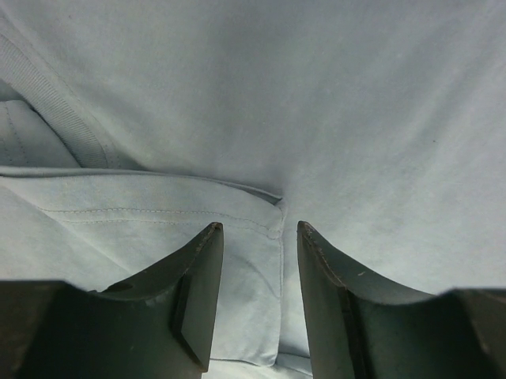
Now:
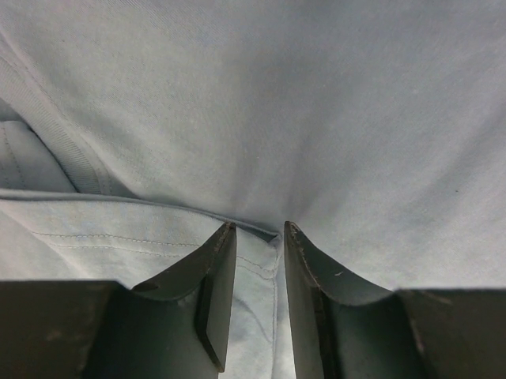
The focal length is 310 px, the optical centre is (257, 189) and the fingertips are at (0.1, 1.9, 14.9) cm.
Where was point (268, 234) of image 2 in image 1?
[274, 197]
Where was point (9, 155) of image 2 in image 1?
[13, 135]
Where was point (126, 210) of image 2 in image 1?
[139, 182]
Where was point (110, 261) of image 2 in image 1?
[124, 234]
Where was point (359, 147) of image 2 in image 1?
[352, 108]
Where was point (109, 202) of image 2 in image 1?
[121, 175]
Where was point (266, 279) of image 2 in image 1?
[273, 239]
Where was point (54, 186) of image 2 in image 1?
[62, 164]
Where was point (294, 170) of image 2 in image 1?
[296, 132]
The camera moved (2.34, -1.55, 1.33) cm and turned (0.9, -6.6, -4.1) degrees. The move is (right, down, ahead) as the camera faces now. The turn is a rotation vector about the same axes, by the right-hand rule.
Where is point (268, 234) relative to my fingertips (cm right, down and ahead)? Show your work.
Match in image 1: (274, 197)
Lens distortion: small
Without the rotation = (274, 197) rotated by (-0.9, 6.6, 4.1) degrees = (309, 205)
Disparity in x = 309 − 268 = 41 px
Pixels from centre = 309 − 257 = 52 px
Depth = (focal length × move right − pixels from centre × move ahead) ÷ disparity = (310 × 2.34 − 52 × 1.33) ÷ 41 = (725.4 − 69.16) ÷ 41 = 656.24 ÷ 41 = 16.0 cm
Right of the camera = (x − centre x) × depth ÷ focal length = (268 − 257) × 16.0 ÷ 310 = 0.6 cm
Down from the camera = (y − centre y) × depth ÷ focal length = (234 − 189) × 16.0 ÷ 310 = 2.3 cm
From the fingertips = (right, down, depth) − fingertips = (0.6, 2.3, 16.0) − (0.1, 1.9, 14.9) = (0.5, 0.4, 1.1) cm
If I closed now, would that point be between the fingertips? maybe
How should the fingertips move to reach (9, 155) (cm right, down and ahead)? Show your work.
Match in image 1: (13, 135)
Lens distortion: small
Without the rotation = (13, 135) rotated by (-0.9, 6.6, 4.1) degrees = (71, 129)
Disparity in x = 71 − 9 = 62 px
Pixels from centre = 71 − 257 = -186 px
Depth = (focal length × move right − pixels from centre × move ahead) ÷ disparity = (310 × 2.34 − (-186) × 1.33) ÷ 62 = (725.4 − (-247.38)) ÷ 62 = 972.78 ÷ 62 = 15.7 cm
Right of the camera ≈ -12.8 cm
Down from the camera ≈ -1.8 cm
From the fingertips = (right, down, depth) − fingertips = (-12.8, -1.8, 15.7) − (0.1, 1.9, 14.9) = (-12.9, -3.7, 0.8) cm
If I closed now, would that point be between the fingertips? no
